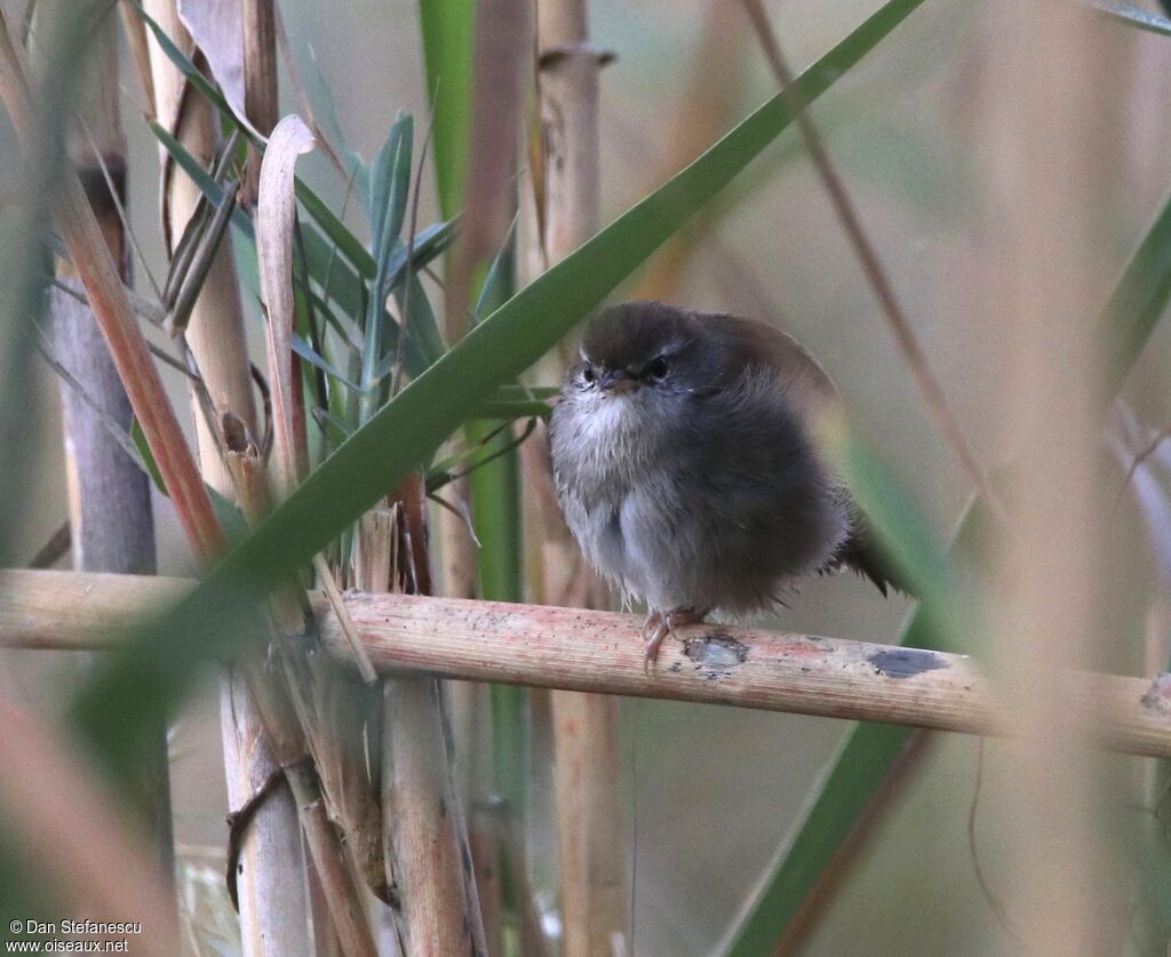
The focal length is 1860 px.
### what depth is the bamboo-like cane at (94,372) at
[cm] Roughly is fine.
40 centimeters

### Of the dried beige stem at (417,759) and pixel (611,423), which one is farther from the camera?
Pixel (611,423)

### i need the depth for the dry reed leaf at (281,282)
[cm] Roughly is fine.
32 centimeters

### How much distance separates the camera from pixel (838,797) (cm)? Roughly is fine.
34 centimeters

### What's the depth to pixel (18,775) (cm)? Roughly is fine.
22 centimeters

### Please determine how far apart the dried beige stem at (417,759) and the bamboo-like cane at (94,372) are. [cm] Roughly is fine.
12 centimeters

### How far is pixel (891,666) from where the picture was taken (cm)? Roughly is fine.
33 centimeters

